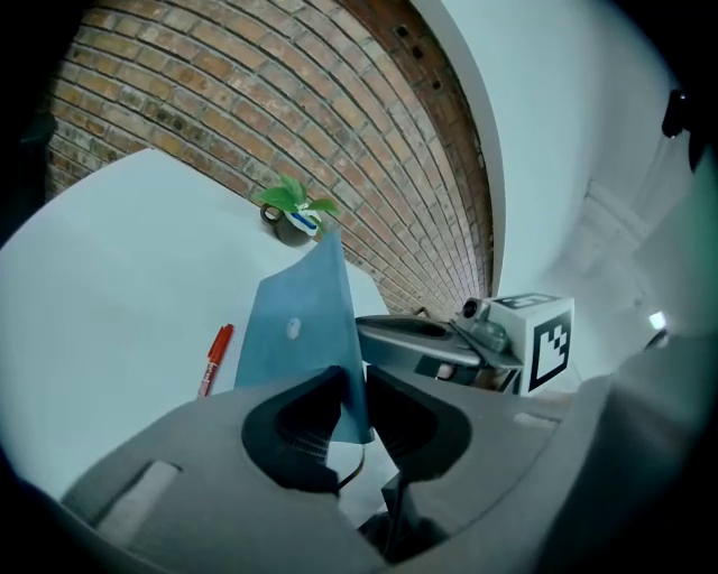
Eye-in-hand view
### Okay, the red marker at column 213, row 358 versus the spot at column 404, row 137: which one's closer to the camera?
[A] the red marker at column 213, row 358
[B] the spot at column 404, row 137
[A]

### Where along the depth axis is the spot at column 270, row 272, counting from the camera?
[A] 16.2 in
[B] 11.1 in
[B]

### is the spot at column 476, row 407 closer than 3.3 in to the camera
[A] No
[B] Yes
[B]

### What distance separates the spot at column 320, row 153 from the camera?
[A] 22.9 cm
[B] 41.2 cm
[B]

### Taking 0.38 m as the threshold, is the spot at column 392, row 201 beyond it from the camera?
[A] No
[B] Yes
[B]

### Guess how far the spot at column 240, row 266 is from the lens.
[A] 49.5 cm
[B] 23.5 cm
[B]

